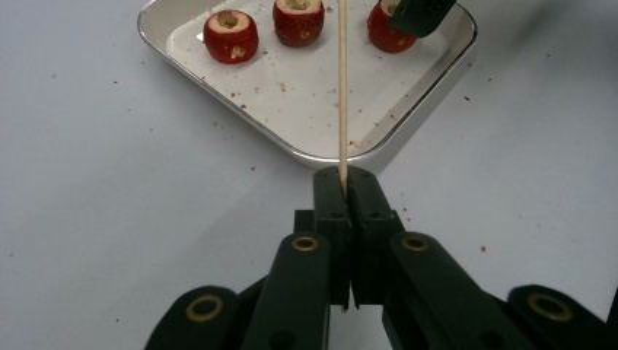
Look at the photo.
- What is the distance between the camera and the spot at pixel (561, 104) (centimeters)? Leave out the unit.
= 18.2
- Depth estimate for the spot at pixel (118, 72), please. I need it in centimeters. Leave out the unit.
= 17.1
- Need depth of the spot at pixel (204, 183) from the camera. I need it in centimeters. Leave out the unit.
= 14.2
